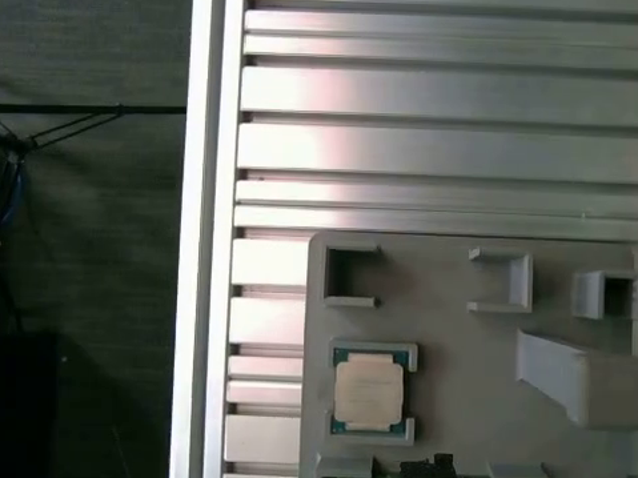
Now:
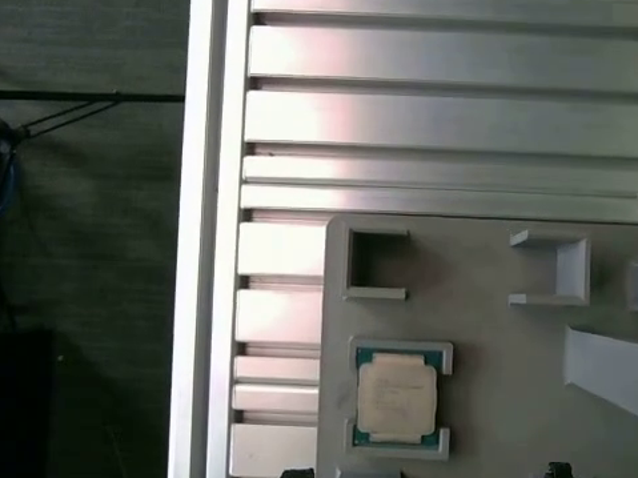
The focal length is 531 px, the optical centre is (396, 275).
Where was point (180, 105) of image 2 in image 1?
[181, 120]
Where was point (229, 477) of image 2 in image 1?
[224, 462]
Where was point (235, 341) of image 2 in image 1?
[229, 343]
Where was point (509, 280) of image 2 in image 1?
[468, 289]
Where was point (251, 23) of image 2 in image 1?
[243, 64]
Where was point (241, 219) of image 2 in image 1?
[235, 235]
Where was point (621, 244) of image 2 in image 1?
[566, 258]
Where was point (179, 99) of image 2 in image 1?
[180, 111]
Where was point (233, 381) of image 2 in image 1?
[228, 378]
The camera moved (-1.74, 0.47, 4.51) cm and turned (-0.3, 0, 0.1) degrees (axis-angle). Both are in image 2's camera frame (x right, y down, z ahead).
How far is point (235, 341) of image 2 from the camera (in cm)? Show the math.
Match in image 1: (229, 343)
Lens distortion: small
Without the rotation = (229, 343) rotated by (0.3, 0, -0.1) degrees = (229, 340)
Parallax in x = 229 − 235 = -6 px, too small to triangulate
Depth ≈ 31.4 cm
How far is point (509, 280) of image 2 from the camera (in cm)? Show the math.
Match in image 1: (468, 289)
Lens distortion: small
Without the rotation = (468, 289) rotated by (0.3, 0, -0.1) degrees = (468, 286)
Parallax in x = 468 − 509 = -41 px
Pixels from centre = 468 − 396 = 72 px
Depth = (focal length × move right − pixels from centre × move ahead) ÷ parallax = (531 × (-1.74) − 72 × 4.51) ÷ (-41) = (-923.94 − 324.72) ÷ (-41) = -1248.66 ÷ (-41) = 30.5 cm
